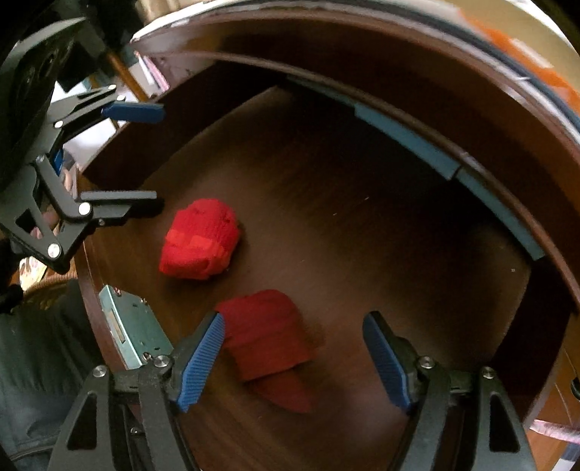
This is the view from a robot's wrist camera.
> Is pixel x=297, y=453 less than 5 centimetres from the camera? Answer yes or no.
no
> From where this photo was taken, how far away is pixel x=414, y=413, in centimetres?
Estimated at 4.8 centimetres.
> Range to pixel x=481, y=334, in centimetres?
That's 11.7 centimetres.
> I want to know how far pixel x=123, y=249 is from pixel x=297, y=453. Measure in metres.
About 0.227 metres, straight-line.
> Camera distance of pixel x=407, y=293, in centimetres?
I'd say 14.0 centimetres.
